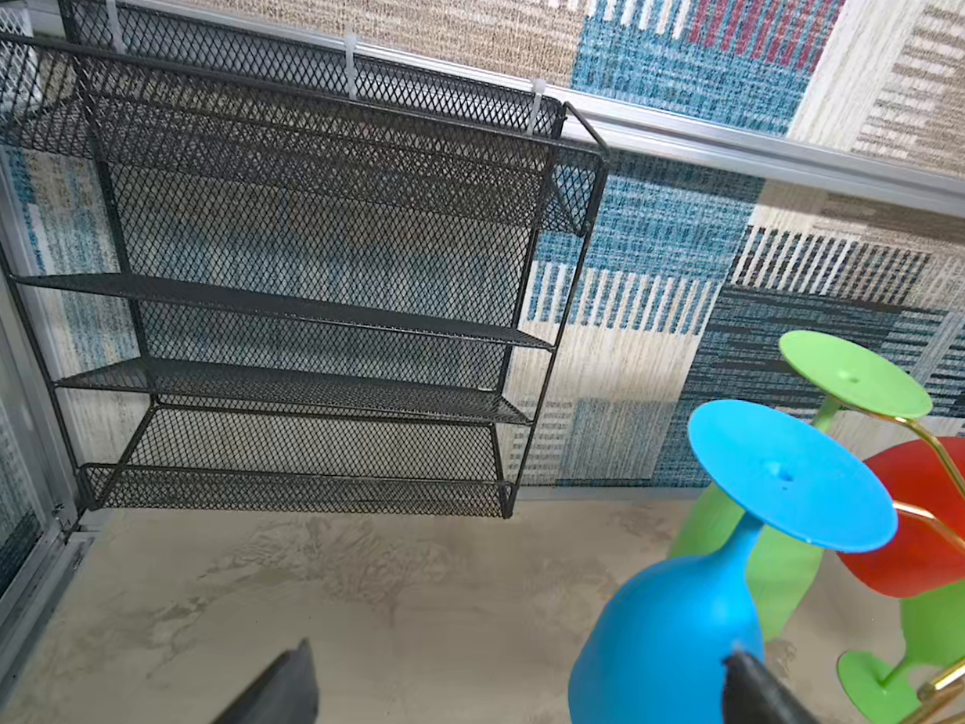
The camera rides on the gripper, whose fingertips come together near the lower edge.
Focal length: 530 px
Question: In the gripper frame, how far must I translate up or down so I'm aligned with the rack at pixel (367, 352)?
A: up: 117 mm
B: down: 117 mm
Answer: B

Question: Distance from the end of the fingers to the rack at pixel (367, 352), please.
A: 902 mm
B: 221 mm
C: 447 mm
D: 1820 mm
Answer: C

